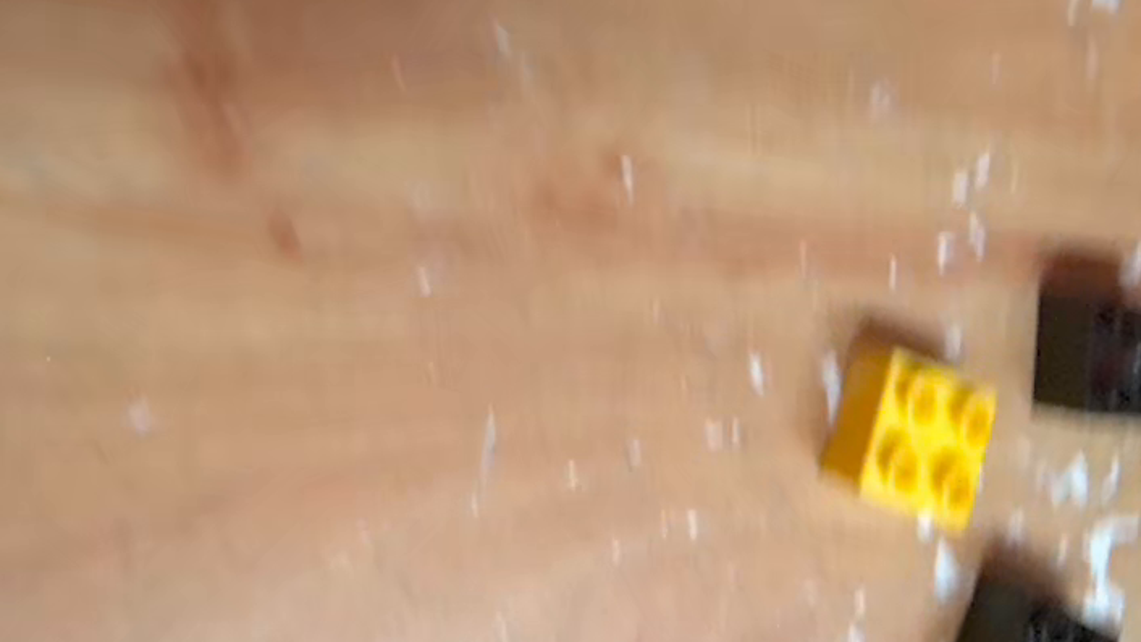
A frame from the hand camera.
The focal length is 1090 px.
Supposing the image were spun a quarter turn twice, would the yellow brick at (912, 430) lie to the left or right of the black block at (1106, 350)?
right
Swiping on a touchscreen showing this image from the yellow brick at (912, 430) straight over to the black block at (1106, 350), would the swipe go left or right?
right
